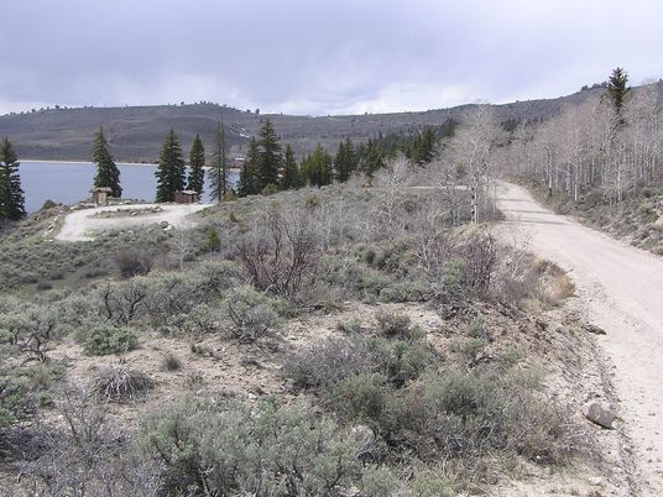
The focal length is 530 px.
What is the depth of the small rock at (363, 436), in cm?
492.6
